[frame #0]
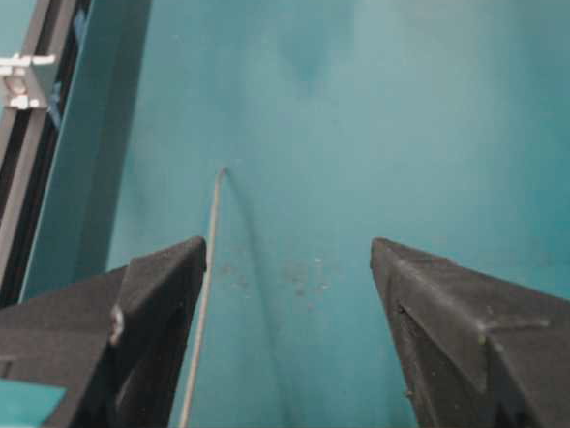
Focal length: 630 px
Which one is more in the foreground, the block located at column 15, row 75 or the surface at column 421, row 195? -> block located at column 15, row 75
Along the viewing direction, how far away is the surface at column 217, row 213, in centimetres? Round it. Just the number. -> 30
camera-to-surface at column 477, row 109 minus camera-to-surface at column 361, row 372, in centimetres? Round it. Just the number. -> 8
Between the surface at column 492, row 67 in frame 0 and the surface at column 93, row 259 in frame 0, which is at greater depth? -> surface at column 492, row 67 in frame 0
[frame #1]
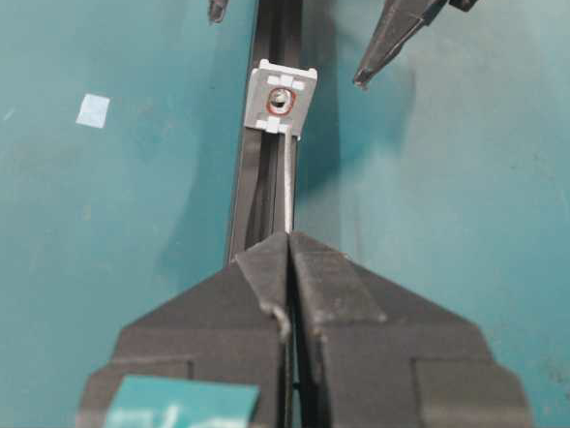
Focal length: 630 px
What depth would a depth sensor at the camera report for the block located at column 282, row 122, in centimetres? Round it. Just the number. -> 22
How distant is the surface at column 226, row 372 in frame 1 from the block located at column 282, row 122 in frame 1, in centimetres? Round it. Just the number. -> 15
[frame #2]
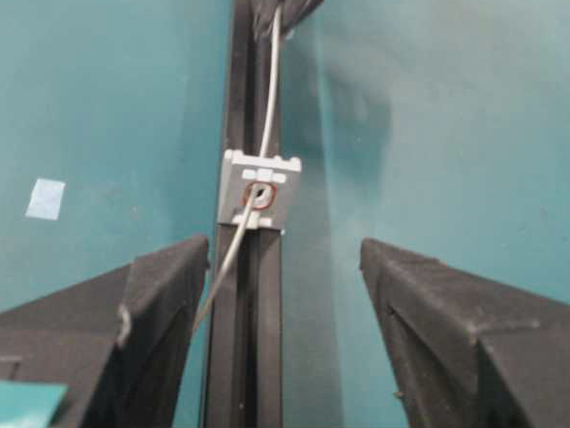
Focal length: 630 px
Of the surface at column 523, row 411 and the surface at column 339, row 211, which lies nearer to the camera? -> surface at column 523, row 411
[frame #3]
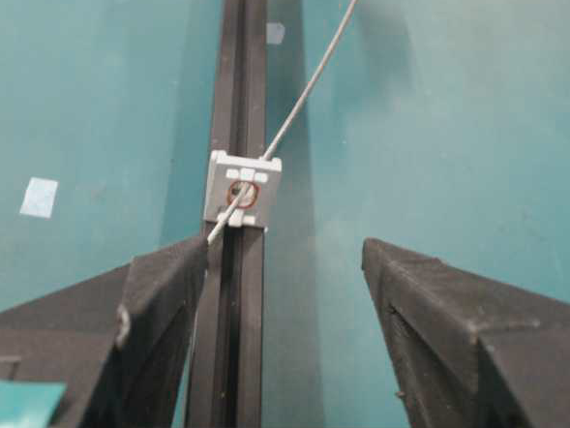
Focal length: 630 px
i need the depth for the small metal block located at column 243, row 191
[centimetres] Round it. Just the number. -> 19
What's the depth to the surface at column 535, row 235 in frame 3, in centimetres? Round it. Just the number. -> 28
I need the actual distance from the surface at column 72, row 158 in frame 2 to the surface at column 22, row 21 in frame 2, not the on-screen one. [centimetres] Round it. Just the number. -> 9
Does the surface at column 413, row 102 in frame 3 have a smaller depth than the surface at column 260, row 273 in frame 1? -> no
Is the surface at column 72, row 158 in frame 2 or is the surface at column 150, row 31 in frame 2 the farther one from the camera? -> surface at column 150, row 31 in frame 2
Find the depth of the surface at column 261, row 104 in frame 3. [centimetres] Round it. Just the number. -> 24
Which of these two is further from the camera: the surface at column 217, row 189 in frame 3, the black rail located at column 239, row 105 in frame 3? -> black rail located at column 239, row 105 in frame 3
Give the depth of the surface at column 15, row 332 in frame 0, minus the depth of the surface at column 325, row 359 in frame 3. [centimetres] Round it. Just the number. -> -14
